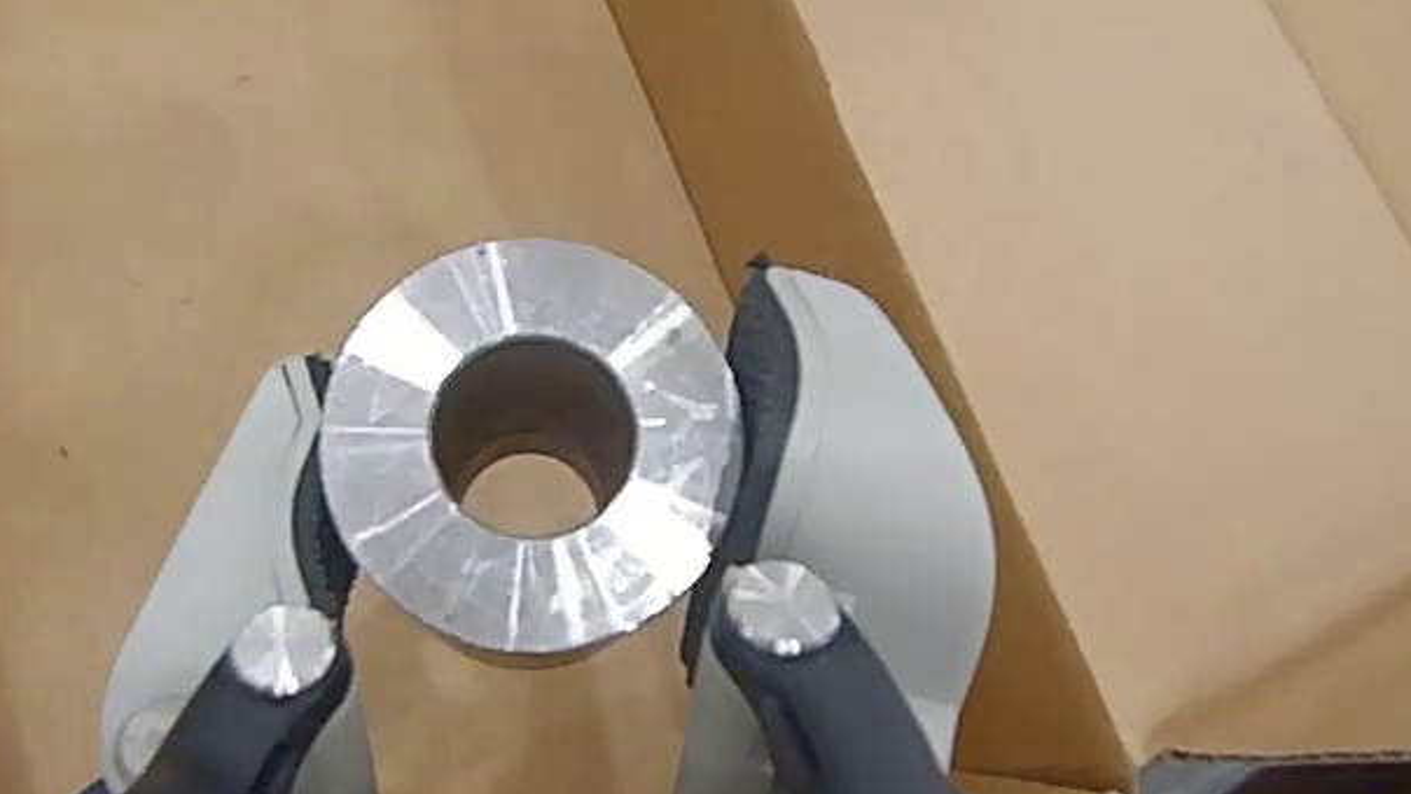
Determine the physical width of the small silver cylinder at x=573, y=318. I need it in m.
0.040 m
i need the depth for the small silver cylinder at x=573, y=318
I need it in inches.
4.5 in
